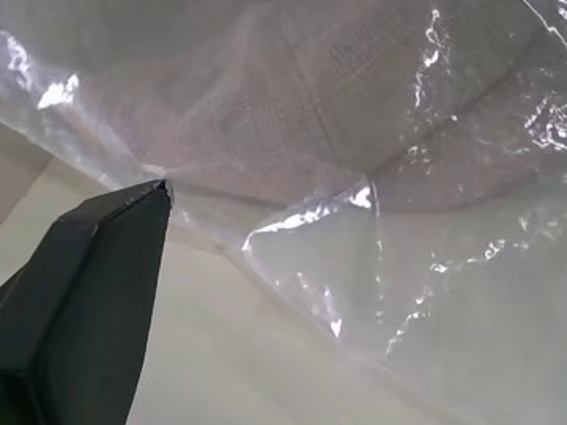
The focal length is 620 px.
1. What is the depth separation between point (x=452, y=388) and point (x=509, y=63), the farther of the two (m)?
0.029 m.
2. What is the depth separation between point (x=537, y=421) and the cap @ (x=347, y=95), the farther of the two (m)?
0.034 m.
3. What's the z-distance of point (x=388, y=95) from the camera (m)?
0.182 m.
